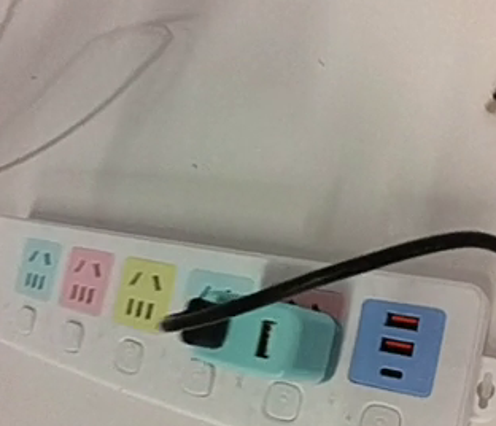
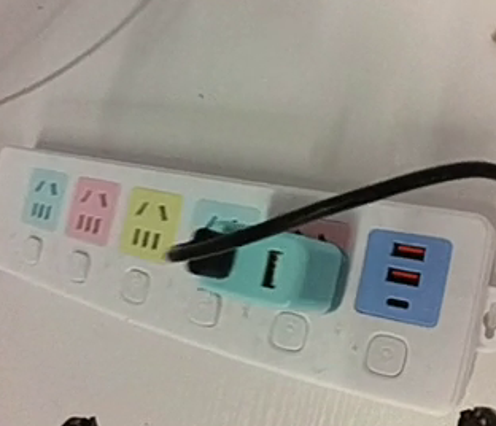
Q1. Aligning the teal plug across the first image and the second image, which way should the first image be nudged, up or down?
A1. Up.

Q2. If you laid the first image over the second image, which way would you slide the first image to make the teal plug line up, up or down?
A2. Up.

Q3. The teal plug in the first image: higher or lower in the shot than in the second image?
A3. Lower.

